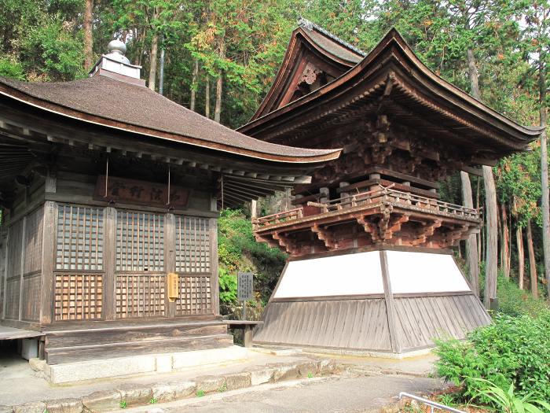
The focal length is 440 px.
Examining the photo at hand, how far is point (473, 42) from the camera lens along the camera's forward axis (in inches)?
908

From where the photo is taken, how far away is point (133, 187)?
877 cm

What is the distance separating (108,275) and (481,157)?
1465cm

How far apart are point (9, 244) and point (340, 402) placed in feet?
26.9

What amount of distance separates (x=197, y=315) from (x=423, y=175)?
10.3m

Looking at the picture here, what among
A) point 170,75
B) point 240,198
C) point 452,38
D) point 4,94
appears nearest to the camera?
point 4,94

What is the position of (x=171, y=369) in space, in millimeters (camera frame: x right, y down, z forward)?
(-1958, 3081, 8367)

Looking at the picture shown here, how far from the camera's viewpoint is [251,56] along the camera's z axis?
25406mm

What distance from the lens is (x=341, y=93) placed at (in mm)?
12305

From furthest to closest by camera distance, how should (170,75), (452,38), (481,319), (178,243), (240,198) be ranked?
1. (170,75)
2. (452,38)
3. (481,319)
4. (240,198)
5. (178,243)

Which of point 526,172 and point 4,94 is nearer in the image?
point 4,94

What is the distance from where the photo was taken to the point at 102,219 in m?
8.45

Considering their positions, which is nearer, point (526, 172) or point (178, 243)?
point (178, 243)

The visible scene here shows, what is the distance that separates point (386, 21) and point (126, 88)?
906 inches

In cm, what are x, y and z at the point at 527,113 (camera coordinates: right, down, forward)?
(1658, -608, 2898)

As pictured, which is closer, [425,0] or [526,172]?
[425,0]

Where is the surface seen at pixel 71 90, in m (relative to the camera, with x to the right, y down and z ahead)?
(-4.13, -2.34, 8.94)

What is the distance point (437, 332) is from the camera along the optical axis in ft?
42.2

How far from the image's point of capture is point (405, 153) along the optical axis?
14.7 meters

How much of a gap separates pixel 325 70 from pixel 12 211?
10779mm

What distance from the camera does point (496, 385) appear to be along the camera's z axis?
6062 millimetres

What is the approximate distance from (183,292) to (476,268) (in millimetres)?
19194

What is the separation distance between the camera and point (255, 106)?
28156 mm
